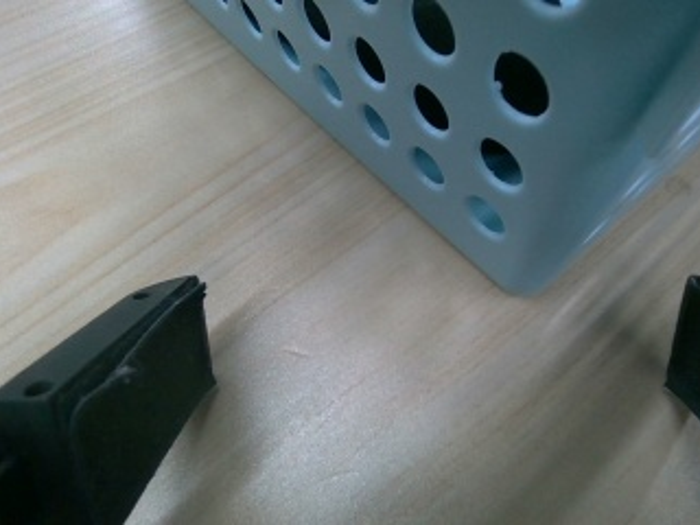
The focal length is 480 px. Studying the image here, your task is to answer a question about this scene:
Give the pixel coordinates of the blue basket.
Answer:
(541,143)

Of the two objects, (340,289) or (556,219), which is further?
(340,289)

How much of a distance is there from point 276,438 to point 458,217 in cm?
6.9

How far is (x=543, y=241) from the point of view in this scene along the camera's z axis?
0.10 meters

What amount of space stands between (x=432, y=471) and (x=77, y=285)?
103 mm

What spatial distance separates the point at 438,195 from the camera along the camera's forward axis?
0.390 feet

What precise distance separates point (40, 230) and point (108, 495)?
0.10 m

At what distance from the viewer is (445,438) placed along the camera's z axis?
0.11 meters

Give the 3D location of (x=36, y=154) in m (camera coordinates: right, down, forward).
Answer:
(-0.095, -0.033, 0.152)

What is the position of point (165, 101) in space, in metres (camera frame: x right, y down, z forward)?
(-0.059, -0.052, 0.159)

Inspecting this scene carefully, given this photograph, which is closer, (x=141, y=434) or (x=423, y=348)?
(x=141, y=434)

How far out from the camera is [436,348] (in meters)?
0.12

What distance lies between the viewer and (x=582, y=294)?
0.12m

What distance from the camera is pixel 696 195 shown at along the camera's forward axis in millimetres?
131

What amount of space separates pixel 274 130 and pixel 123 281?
6.2 centimetres

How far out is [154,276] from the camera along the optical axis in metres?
0.13

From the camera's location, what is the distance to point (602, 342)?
0.12m

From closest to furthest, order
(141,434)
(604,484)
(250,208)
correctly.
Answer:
1. (141,434)
2. (604,484)
3. (250,208)
